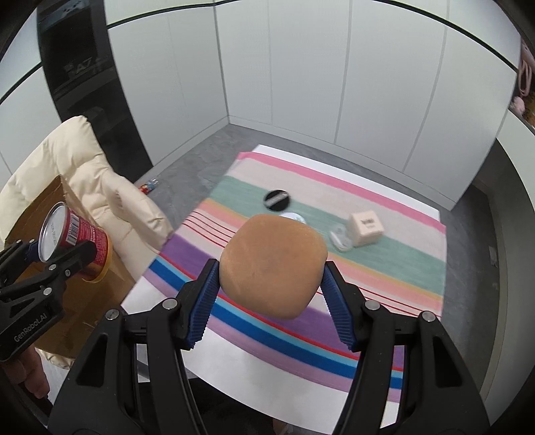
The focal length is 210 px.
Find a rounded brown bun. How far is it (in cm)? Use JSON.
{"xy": [273, 266], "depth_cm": 10.5}
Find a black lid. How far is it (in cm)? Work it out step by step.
Pixel: (277, 200)
Opposite edges: (263, 199), (290, 202)
Size in the image = sqrt((290 - 263)^2 + (202 - 199)^2) = 27 px
Actual size ≈ 5.7 cm
Depth = focal length * actual size / size in the image = 210 * 5.7 / 27 = 44.3 cm
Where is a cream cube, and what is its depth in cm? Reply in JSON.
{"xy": [366, 228], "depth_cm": 34.0}
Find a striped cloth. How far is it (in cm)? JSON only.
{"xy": [385, 268], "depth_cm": 33.3}
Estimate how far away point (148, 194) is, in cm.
113.3
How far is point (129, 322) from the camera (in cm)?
6.2
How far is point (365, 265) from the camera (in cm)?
34.1
